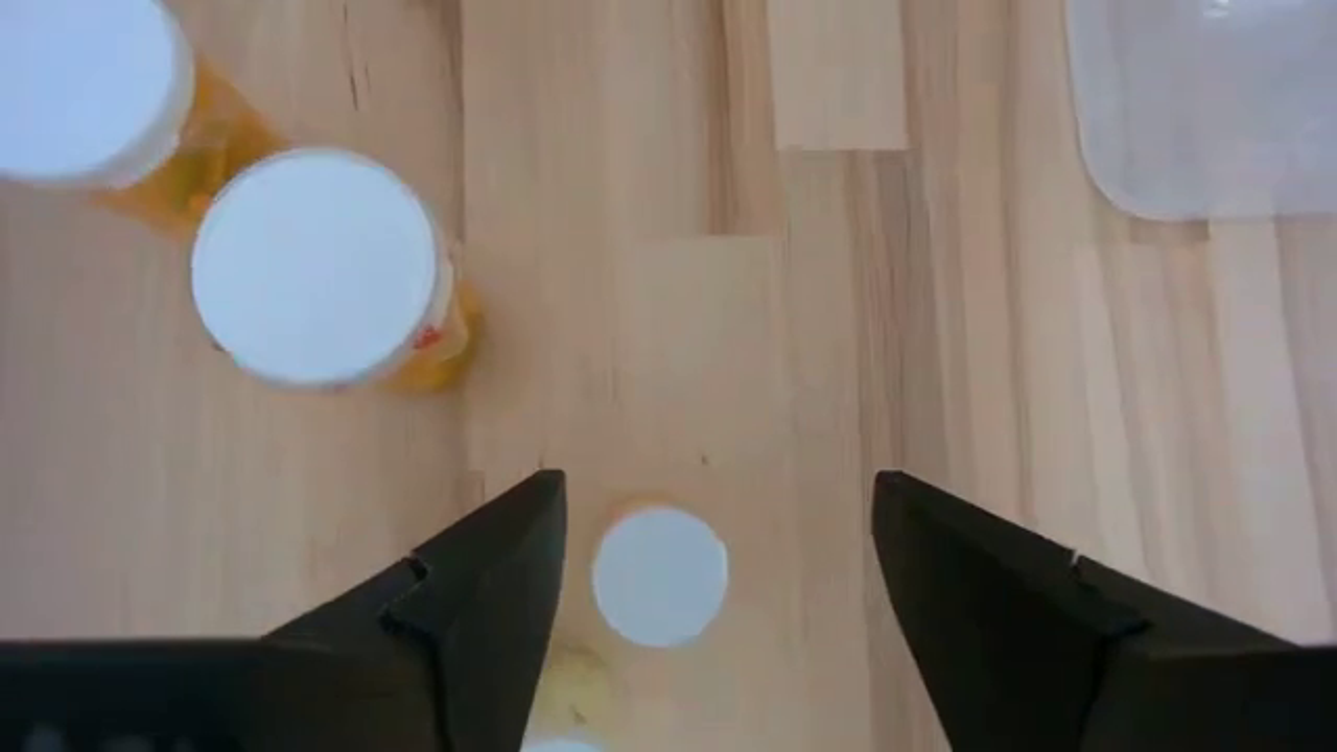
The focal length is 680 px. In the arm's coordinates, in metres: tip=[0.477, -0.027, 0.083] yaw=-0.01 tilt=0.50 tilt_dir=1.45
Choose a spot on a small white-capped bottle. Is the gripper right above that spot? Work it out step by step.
Small white-capped bottle: at (663, 577)
Where the gripper would land: (682, 486)
Gap right in the picture ≈ -0.009 m
Gap up in the picture ≈ -0.017 m
Picture right, in the arm's axes = (cos(yaw), sin(yaw)) = (cos(-0.01), sin(-0.01)) = (1.000, -0.010)
Picture up, in the arm's axes = (-sin(yaw), cos(yaw)) = (0.010, 1.000)
Move = gap right × picture right + gap up × picture up = -0.009 × (1.000, -0.010) + (-0.017) × (0.010, 1.000) = (-0.009, -0.017) m
New position = tip + move = (0.477, -0.027) + (-0.009, -0.017) = (0.468, -0.044) m
Length of the move = √((-0.009)² + (-0.017)²) = 0.019 m
Lined up (within 0.02 m)? 0.019 < 0.02, so yes
